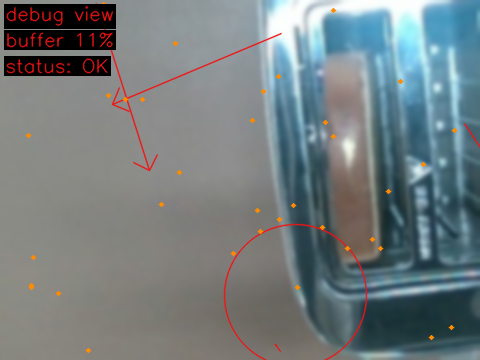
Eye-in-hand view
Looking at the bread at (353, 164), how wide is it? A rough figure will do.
2 centimetres.
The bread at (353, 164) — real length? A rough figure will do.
10 centimetres.
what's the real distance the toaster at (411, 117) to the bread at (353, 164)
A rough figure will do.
6 centimetres.
